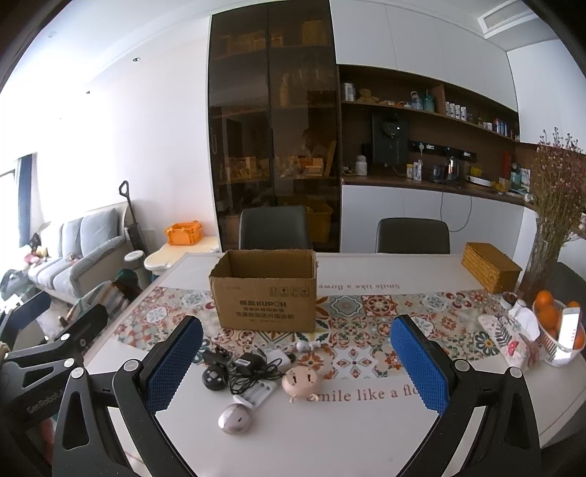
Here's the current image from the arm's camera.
- Estimate the distance from the camera to the grey mouse seen at (234, 419).
- 279 mm
- is the cardboard box seen at (261, 290) thinner than 100 mm across
(yes/no)
- No
